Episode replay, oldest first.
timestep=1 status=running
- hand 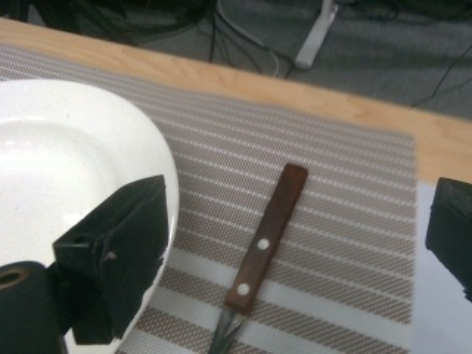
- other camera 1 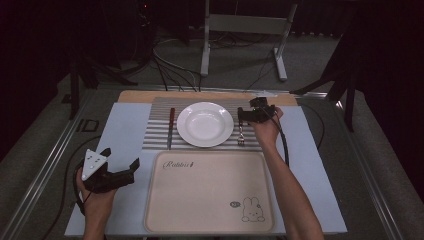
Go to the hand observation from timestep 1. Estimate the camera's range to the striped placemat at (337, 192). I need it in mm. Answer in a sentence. Measured from the camera, the striped placemat at (337, 192) is 206 millimetres away.
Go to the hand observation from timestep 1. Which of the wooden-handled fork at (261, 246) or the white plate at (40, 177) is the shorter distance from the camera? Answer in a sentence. Between the white plate at (40, 177) and the wooden-handled fork at (261, 246), the nearer to the camera turns out to be the wooden-handled fork.
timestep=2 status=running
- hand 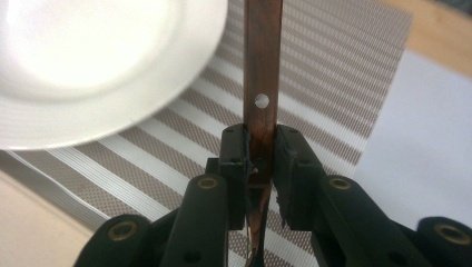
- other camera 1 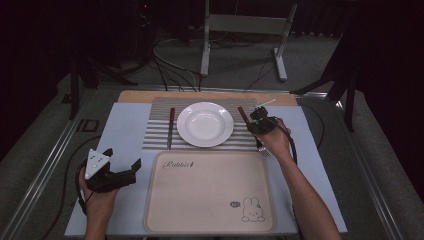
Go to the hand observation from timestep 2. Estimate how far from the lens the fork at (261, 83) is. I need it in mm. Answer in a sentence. The fork at (261, 83) appears at a camera distance of 82 millimetres.
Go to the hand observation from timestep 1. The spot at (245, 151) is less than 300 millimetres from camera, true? yes
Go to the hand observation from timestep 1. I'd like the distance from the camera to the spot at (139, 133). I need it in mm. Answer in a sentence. From where the picture was taken, the spot at (139, 133) is about 196 millimetres away.
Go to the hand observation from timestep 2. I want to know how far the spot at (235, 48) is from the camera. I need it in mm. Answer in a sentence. Relative to the camera, the spot at (235, 48) sits at a depth of 194 millimetres.
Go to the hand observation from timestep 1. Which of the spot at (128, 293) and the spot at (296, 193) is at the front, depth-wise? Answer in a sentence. Of the spot at (128, 293) and the spot at (296, 193), the one in front from the camera's view is the spot at (128, 293).
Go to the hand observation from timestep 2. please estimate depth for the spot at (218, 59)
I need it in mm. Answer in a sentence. The spot at (218, 59) lies at roughly 190 millimetres from the camera.
